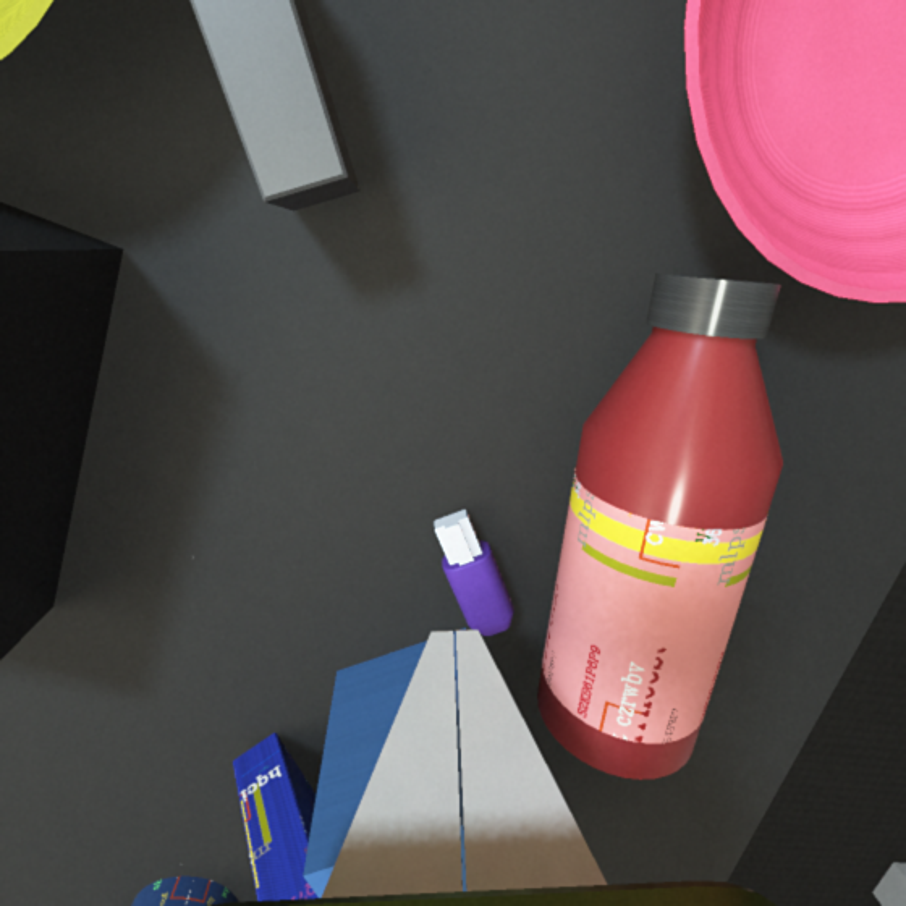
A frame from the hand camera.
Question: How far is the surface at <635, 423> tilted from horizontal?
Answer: 62 deg

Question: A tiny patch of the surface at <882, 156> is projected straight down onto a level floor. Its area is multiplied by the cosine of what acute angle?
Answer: 0 deg

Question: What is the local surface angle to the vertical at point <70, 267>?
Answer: 0 deg

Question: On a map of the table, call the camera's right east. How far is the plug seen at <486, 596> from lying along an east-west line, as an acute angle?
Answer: 70 deg

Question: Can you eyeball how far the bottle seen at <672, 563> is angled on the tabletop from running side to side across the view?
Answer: 85 deg

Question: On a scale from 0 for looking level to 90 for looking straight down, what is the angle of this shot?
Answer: 69 deg

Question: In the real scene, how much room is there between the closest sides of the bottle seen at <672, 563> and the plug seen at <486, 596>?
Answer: 0.5 inches

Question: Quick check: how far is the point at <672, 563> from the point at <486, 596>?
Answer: 2.7 inches

